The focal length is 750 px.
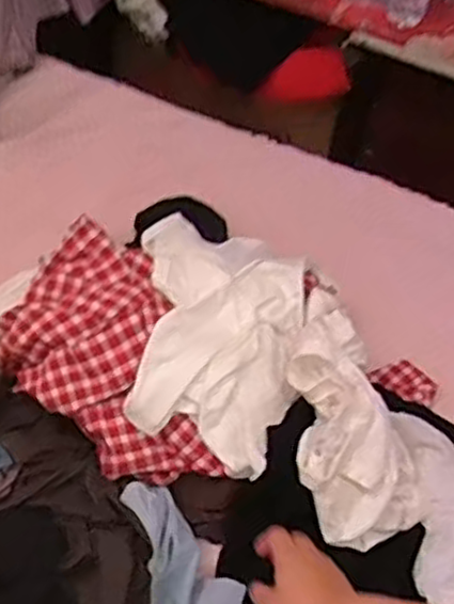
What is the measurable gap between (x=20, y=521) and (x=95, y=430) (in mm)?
130

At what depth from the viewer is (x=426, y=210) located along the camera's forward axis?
1.200 metres

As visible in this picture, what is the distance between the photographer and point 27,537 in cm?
70.2

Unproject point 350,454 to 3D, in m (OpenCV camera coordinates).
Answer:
(0.131, 0.164, 0.810)

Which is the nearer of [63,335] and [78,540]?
[78,540]

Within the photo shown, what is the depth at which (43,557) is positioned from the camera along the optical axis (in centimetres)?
69.6

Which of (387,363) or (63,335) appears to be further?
(387,363)

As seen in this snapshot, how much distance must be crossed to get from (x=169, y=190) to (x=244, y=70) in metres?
0.424

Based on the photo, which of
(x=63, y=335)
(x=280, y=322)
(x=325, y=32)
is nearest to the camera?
(x=63, y=335)

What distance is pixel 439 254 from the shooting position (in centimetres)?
114.2

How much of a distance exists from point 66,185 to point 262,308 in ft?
1.497

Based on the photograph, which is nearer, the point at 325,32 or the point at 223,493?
the point at 223,493

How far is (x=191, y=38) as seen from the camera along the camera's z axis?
1496mm

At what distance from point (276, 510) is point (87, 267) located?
34.3cm

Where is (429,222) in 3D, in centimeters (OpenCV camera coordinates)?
(30.5, -11.8, 118.8)

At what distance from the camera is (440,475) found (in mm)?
865

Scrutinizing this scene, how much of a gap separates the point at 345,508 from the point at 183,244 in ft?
1.171

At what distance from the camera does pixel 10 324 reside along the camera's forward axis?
82.5cm

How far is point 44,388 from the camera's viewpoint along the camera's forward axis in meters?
0.814

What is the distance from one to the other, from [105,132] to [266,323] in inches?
21.34

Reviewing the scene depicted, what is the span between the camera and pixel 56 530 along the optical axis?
0.717 metres

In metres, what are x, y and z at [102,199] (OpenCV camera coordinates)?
(-0.197, -0.159, 1.180)

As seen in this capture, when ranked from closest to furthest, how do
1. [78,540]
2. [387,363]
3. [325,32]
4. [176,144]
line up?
[78,540] → [387,363] → [176,144] → [325,32]
